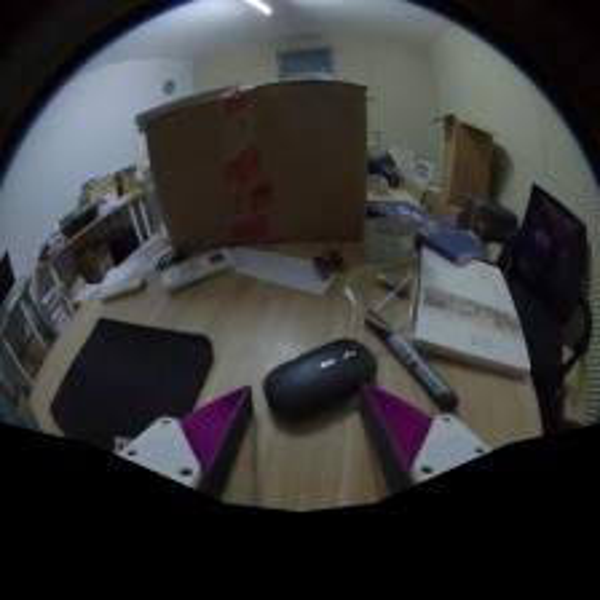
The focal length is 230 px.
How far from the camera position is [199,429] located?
0.093 m

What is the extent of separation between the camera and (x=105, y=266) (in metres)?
1.625

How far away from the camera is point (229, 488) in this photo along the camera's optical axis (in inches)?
5.14

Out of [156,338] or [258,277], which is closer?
[156,338]

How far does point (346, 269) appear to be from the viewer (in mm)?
359

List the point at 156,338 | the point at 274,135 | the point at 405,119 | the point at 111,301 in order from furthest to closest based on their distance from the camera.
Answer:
1. the point at 405,119
2. the point at 111,301
3. the point at 274,135
4. the point at 156,338

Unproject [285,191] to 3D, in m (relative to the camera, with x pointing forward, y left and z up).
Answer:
(0.375, 0.026, 0.186)

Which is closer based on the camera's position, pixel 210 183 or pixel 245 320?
pixel 245 320

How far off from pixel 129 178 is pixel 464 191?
3.285m

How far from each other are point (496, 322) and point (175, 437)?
342mm

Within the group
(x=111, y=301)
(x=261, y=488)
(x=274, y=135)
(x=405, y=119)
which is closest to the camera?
(x=261, y=488)

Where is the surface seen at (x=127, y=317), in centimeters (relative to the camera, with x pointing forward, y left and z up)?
(30.1, 28.0, -2.9)

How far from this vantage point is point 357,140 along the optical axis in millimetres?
311

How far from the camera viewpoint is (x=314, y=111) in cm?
28.1

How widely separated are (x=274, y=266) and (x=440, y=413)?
0.314 metres

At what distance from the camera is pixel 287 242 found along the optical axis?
440 millimetres

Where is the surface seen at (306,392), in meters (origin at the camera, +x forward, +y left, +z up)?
(0.169, -0.005, -0.071)

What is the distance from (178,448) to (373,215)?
51.1 centimetres

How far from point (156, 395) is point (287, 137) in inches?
15.77

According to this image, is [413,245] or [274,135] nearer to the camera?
[274,135]

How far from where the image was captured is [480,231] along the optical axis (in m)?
1.154

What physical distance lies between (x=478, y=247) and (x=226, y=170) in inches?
20.19

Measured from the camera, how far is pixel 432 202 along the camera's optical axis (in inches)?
74.21
